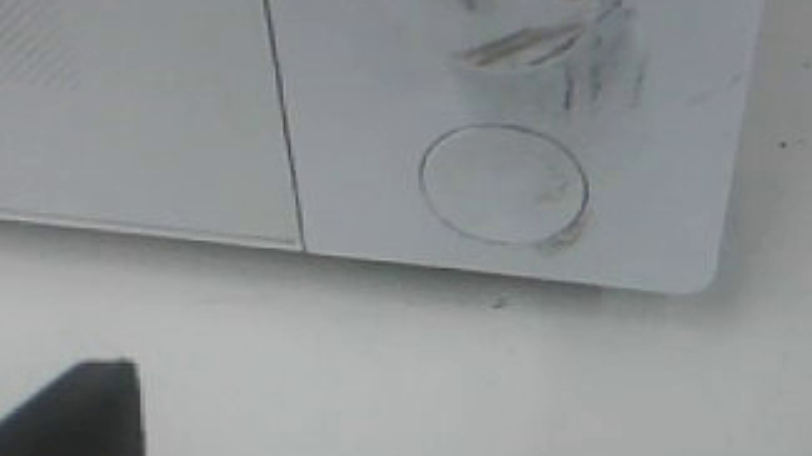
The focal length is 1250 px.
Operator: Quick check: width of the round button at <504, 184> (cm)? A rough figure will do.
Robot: Maybe 4 centimetres.
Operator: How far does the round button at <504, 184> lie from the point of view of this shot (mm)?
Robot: About 264 millimetres from the camera.
